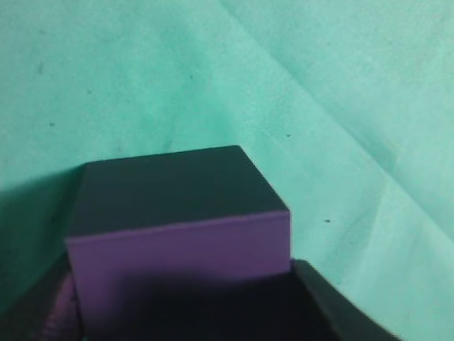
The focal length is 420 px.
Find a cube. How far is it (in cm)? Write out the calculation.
Position in the image: (179, 236)
Endpoints: (71, 266), (289, 266)
Span in pixels = 289 - 71 = 218 px
Real span ≈ 5.4 cm
Distance from the camera = focal length · real span / span in pixels = 420 · 5.4 / 218 = 10.4 cm
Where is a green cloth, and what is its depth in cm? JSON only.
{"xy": [44, 75], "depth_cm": 14.8}
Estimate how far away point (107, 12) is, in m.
0.144
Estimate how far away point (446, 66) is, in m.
0.165
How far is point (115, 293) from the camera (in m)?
0.105
